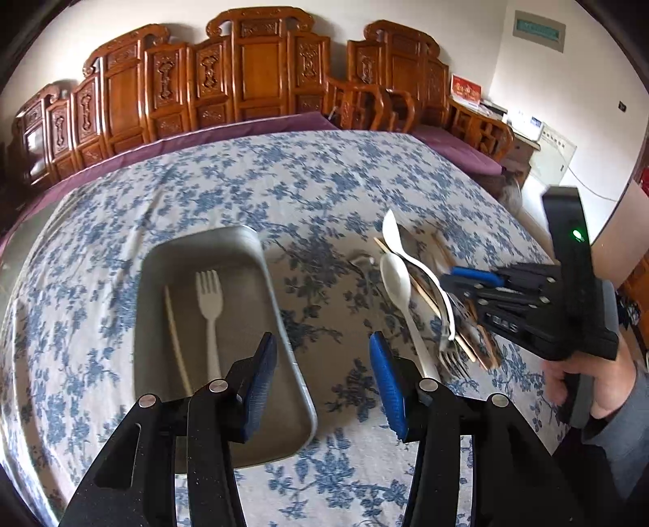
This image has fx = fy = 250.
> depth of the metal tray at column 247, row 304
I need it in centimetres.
Approximately 23.6 centimetres
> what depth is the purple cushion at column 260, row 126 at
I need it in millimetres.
Approximately 896 millimetres
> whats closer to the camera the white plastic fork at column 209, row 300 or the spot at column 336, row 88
The white plastic fork at column 209, row 300
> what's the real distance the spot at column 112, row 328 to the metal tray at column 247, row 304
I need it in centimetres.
Approximately 16.6 centimetres
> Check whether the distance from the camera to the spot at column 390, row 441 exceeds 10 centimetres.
Yes
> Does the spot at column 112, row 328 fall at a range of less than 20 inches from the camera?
Yes
